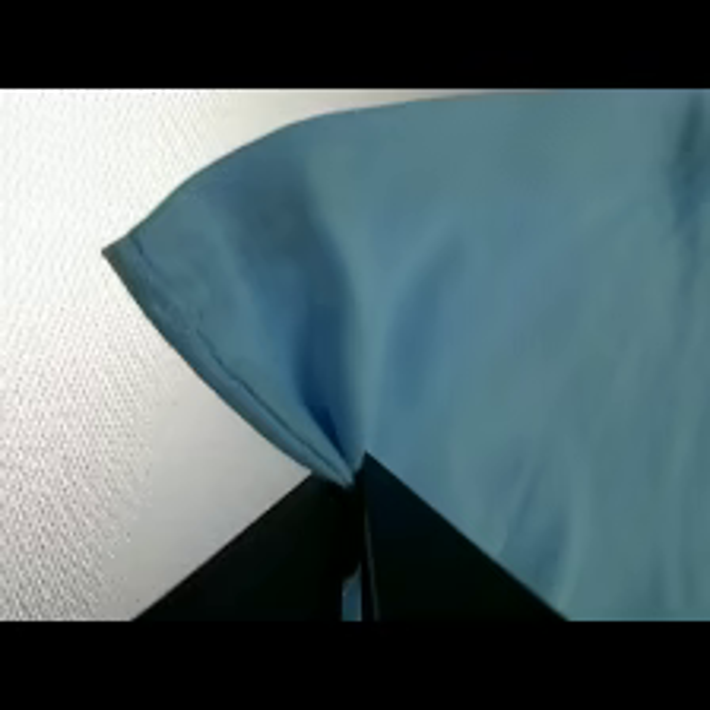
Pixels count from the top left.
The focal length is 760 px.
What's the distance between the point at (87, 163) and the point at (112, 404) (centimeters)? 6.0 centimeters
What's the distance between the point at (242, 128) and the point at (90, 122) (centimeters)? 3.7 centimeters
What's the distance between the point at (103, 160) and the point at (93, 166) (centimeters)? 0.3 centimeters
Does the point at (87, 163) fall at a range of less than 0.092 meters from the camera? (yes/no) no
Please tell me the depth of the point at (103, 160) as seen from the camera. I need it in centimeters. 18.3 centimeters
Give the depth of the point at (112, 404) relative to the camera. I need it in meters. 0.196 meters
